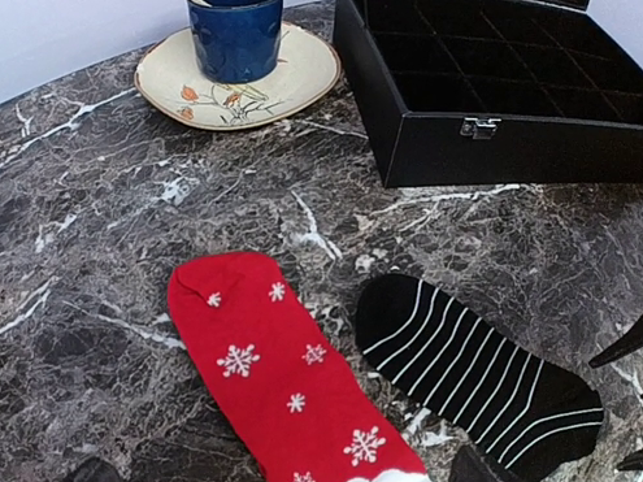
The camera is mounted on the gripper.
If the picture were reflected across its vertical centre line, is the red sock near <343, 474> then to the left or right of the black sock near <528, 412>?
Right

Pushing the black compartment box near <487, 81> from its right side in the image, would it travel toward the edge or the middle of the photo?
The middle

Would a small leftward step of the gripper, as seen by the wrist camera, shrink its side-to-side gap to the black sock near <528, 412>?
No

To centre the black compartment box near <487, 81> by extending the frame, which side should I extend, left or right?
Right

